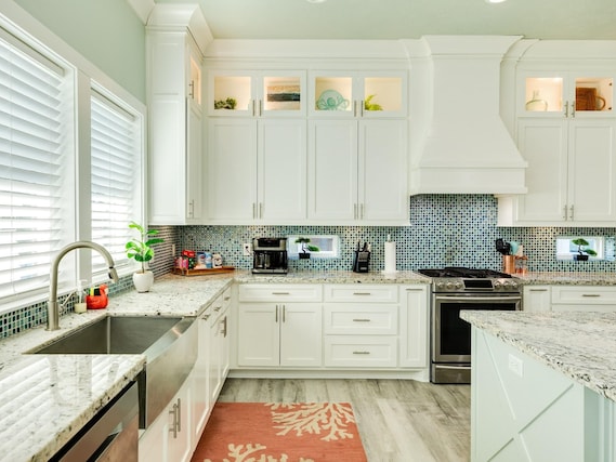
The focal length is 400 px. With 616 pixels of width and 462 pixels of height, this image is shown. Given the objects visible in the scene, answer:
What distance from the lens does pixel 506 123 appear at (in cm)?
359

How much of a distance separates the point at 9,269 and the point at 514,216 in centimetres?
367

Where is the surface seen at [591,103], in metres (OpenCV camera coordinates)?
(2.54, -1.15, 3.69)

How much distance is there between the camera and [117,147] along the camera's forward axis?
8.57 feet

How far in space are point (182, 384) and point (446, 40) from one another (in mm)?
3337

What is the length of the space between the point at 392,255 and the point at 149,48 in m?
2.61

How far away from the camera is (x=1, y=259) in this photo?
5.02 ft

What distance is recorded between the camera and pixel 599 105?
3.67 metres

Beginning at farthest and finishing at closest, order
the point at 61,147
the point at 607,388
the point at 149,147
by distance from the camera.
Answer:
the point at 149,147
the point at 61,147
the point at 607,388

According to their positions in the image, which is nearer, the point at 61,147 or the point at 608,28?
the point at 61,147

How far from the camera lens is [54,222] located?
193 centimetres

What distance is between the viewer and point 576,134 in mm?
3593

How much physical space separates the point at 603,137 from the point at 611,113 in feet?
0.74

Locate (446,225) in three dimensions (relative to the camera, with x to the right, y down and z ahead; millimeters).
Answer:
(1314, -51, 3857)

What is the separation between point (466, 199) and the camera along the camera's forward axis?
387 centimetres

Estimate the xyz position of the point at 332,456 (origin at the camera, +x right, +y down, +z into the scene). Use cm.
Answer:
(14, 127, 227)

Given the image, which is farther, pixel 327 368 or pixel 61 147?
pixel 327 368

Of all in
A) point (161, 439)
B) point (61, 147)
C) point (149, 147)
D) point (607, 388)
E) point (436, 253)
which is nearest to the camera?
point (607, 388)

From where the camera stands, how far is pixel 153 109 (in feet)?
9.87

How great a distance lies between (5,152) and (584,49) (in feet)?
14.2

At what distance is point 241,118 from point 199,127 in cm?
37

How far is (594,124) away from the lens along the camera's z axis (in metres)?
3.60

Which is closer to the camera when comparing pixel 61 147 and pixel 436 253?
pixel 61 147
